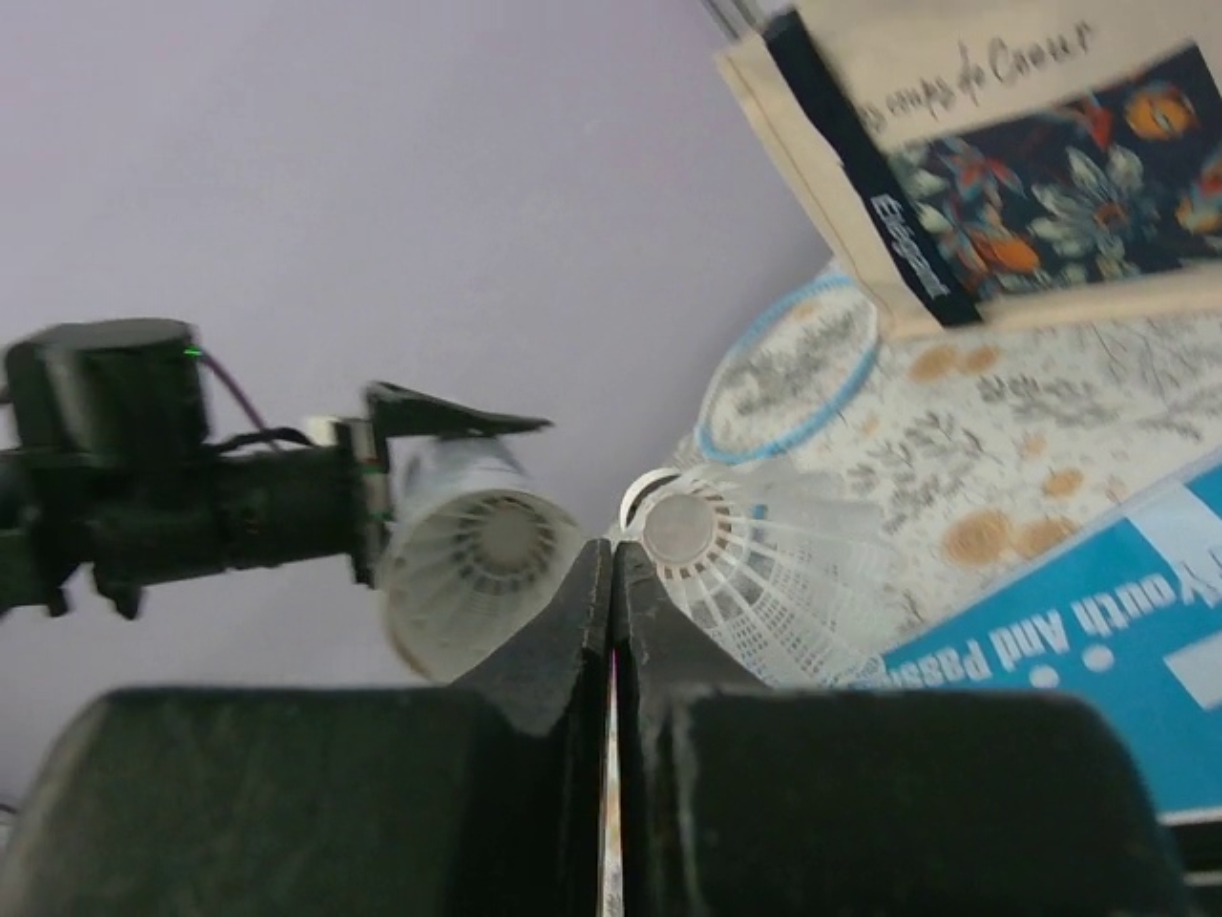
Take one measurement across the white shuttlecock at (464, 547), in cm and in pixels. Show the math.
True size ≈ 5.8 cm
Edges: (386, 622), (530, 486)
Size in pixels = √((530 - 386)² + (622 - 486)²) = 198 px
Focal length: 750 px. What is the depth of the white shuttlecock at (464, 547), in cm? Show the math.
Depth = focal length × true size / size in pixels = 750 × 5.8 / 198 = 22.0 cm
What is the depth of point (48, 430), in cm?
31.3
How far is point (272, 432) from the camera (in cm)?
37.9
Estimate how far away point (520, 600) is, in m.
0.244
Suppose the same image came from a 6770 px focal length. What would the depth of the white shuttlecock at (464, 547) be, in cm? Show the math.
Depth = focal length × true size / size in pixels = 6770 × 5.8 / 198 = 198.3 cm
